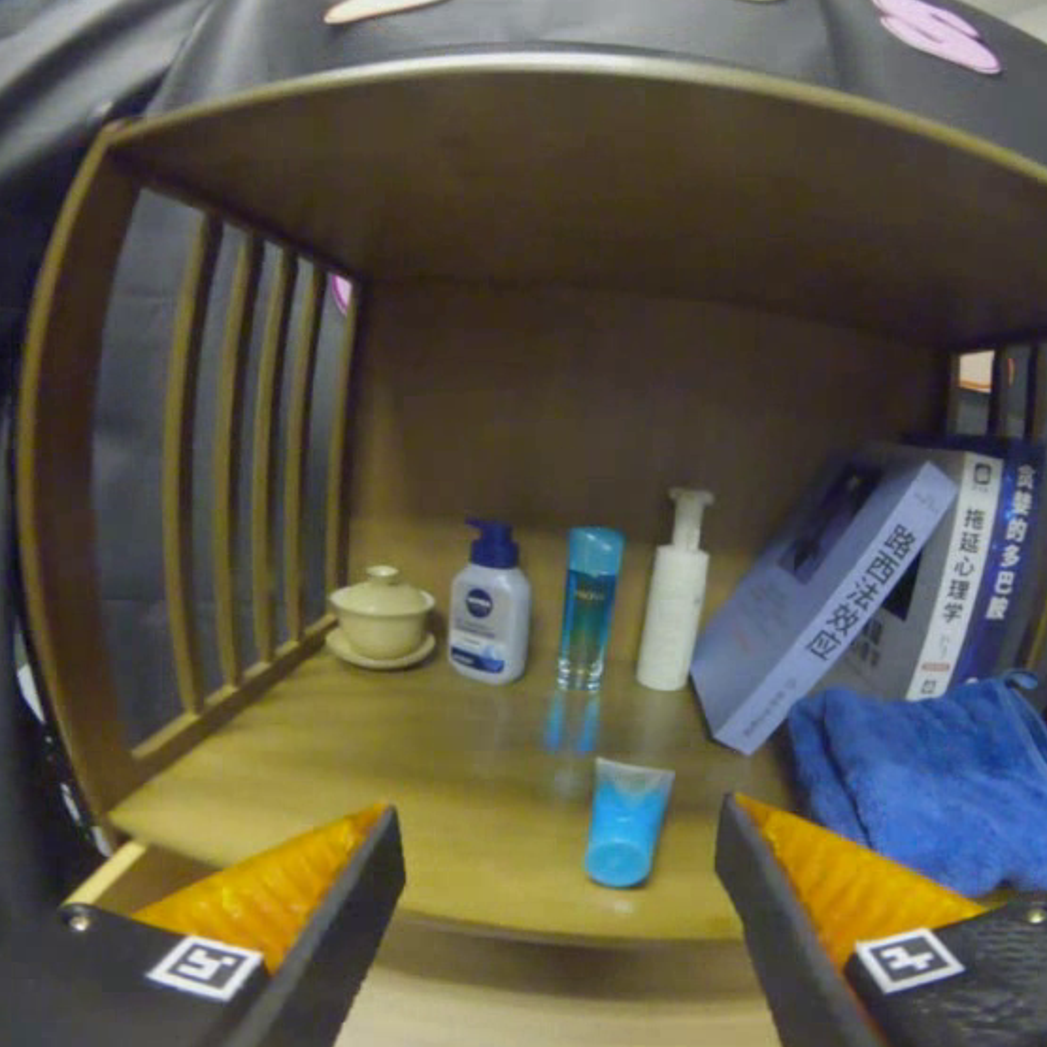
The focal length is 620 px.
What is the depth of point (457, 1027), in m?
0.254
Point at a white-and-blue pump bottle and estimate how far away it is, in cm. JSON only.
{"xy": [489, 606], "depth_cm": 45.6}
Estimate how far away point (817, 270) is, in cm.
34.5
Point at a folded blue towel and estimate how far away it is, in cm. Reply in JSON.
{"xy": [953, 781], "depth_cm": 25.7}
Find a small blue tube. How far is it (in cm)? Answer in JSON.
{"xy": [627, 825], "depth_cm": 25.5}
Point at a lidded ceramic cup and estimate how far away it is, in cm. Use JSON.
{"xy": [383, 615], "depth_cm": 45.0}
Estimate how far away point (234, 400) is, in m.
0.317
